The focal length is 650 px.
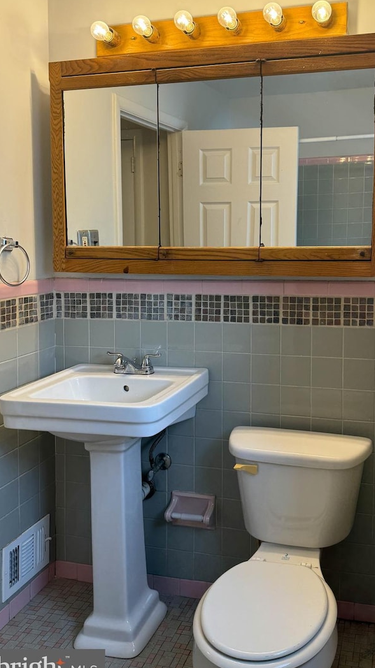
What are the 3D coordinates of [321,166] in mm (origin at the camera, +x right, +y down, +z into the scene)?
(431, -540, 2092)

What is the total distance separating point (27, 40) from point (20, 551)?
1834 mm

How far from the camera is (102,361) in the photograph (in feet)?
8.34

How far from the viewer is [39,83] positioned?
2389mm

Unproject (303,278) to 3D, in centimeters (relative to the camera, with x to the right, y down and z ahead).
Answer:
(40, -19, 225)

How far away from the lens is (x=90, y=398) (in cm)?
239

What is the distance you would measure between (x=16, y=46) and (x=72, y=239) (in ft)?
2.24

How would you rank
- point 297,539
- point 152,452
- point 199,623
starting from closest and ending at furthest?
1. point 199,623
2. point 297,539
3. point 152,452

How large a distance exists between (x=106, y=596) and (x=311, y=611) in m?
0.80

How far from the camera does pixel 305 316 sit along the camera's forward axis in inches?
89.3

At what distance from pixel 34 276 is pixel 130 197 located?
476mm

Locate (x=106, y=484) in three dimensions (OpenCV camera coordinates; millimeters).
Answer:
(-270, 497, 2175)

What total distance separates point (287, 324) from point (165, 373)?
1.56 feet

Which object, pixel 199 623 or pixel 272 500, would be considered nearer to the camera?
pixel 199 623

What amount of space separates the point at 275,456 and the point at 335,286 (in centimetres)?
61

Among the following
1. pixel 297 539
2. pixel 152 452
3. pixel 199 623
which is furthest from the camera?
pixel 152 452

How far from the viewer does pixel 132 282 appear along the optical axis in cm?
246

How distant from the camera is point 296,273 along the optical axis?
2.15 meters

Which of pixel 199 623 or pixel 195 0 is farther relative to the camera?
pixel 195 0

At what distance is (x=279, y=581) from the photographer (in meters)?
1.84

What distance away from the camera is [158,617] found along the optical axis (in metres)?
2.34

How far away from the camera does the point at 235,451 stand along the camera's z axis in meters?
2.11
